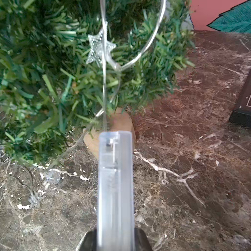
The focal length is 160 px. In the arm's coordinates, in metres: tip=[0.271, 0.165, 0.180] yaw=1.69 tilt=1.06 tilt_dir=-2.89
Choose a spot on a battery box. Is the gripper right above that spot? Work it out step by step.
Battery box: pixel (115, 189)
Where the gripper would land: (113, 239)
Offset right in the picture ≈ 0.007 m
Offset up in the picture ≈ 0.019 m
Picture right, in the arm's axes = (cos(yaw), sin(yaw)) = (cos(1.69), sin(1.69)) = (-0.119, 0.993)
Picture up, in the arm's axes = (-sin(yaw), cos(yaw)) = (-0.993, -0.119)
Move = offset right × picture right + offset up × picture up = 0.007 × (-0.119, 0.993) + 0.019 × (-0.993, -0.119) = (-0.020, 0.005) m
New position = tip + move = (0.271, 0.165) + (-0.020, 0.005) = (0.251, 0.170) m
Length of the move = √((-0.020)² + 0.005²) = 0.021 m
Lined up (within 0.02 m)? 0.021 ≥ 0.02, so no
